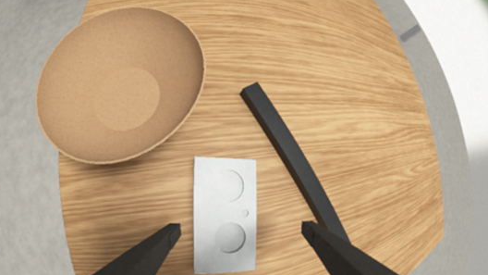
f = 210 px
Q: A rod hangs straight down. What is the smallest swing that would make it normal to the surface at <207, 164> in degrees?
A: Approximately 0°.
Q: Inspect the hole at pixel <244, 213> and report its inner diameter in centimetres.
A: Approximately 0.8 centimetres.
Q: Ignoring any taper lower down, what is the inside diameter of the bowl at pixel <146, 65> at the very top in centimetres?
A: Approximately 15.0 centimetres.
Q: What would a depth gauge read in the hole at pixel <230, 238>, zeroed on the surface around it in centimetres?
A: Approximately 0.6 centimetres.
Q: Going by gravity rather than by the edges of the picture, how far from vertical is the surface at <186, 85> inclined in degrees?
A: Approximately 37°.
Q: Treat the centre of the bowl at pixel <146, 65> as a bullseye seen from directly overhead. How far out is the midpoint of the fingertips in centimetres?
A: Approximately 16.4 centimetres.
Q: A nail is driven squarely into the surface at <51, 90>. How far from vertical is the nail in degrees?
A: Approximately 62°.
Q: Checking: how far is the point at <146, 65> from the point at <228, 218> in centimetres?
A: Approximately 17.9 centimetres.
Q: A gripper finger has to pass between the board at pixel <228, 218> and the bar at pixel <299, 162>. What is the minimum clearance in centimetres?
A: Approximately 2.9 centimetres.
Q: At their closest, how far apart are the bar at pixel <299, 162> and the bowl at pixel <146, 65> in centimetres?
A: Approximately 5.8 centimetres.
